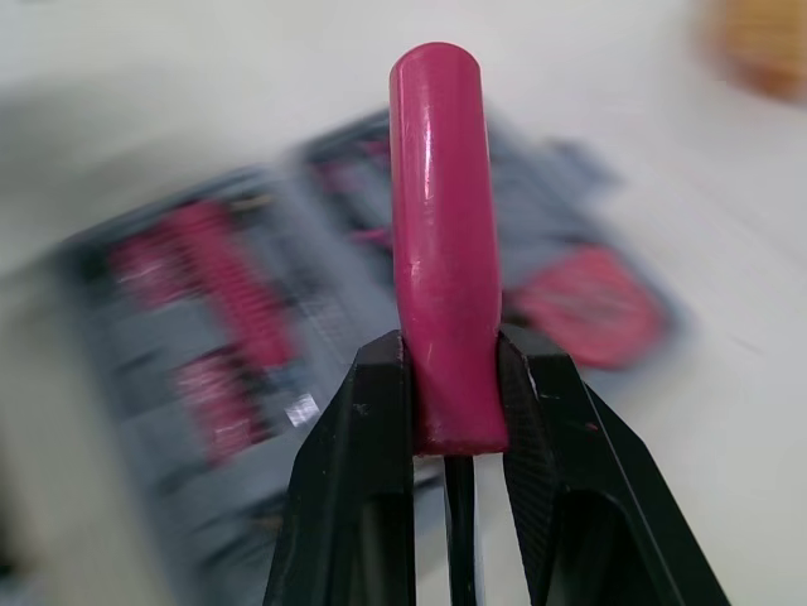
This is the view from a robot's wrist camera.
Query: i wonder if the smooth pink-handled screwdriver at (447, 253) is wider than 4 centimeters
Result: nope
